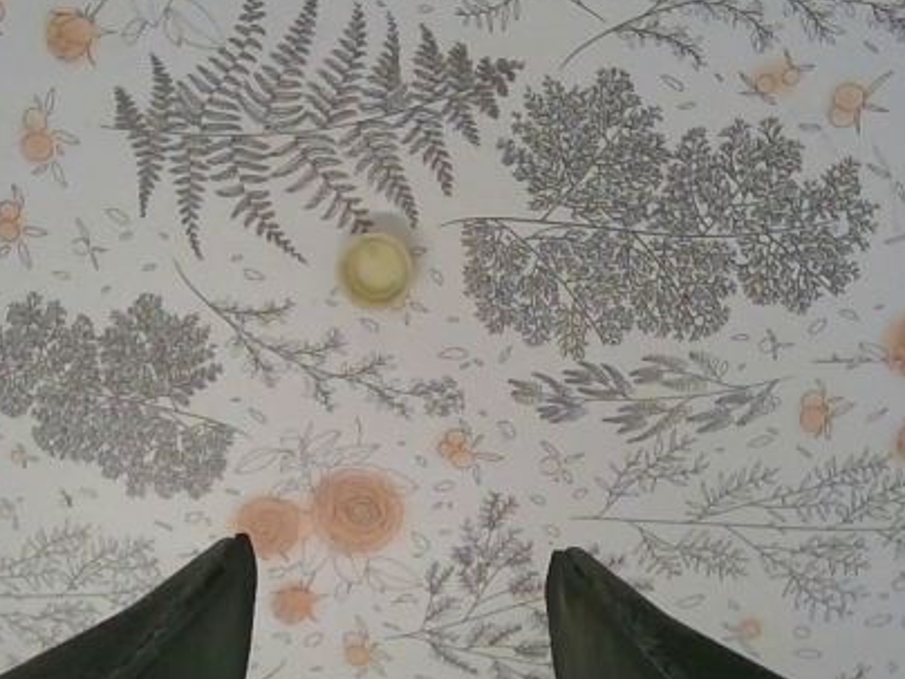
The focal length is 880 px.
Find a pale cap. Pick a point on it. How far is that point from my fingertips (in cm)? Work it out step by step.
Where the fingertips would meet: at (399, 560), depth ≈ 14.9 cm
Pale cap: at (377, 265), depth ≈ 35.2 cm
Forward = object depth − fingertip depth = 35.2 − 14.9 = 20.3 cm
Right of the fingertips ≈ -1.1 cm
Down from the fingertips ≈ -9.2 cm
Distance = √(forward² + right² + down²) = √(20.3² + (-1.1)² + (-9.2)²) = 22.3 cm
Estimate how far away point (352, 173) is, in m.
0.34
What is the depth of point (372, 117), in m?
0.34
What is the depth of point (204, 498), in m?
0.39
